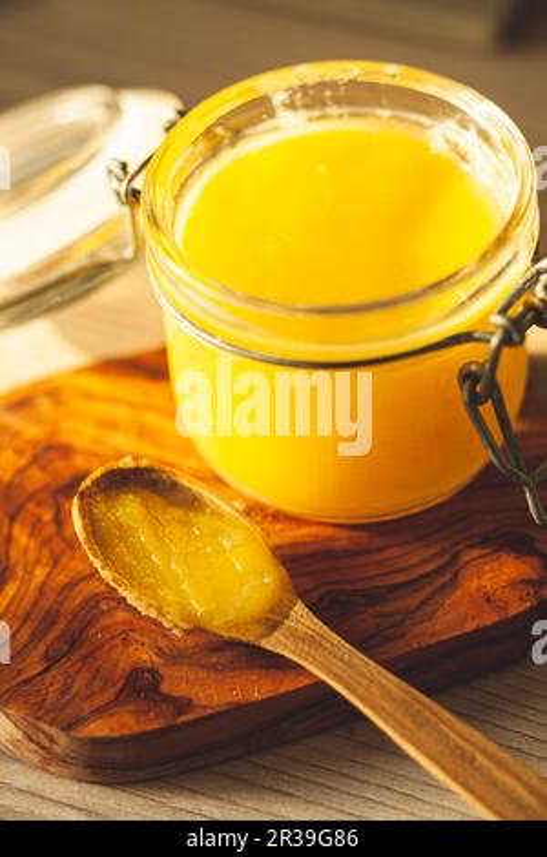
[request] I'd like the real length of the jar rim, please.
[reply] approximately 9.6 cm
[request] Tell me the distance from the camera to the clear glass jar at (347, 332).
[reply] approximately 48.6 cm
[request] To grasp the clear glass jar at (347, 332), what opening width is needed?
[reply] approximately 8.6 cm
[request] Checking: how far is the jar rim from my camera right now?
[reply] approximately 53.9 cm
[request] I need the actual distance from the clear glass jar at (347, 332) to the jar rim at (332, 75), not the on-screen one.
[reply] approximately 8.5 cm
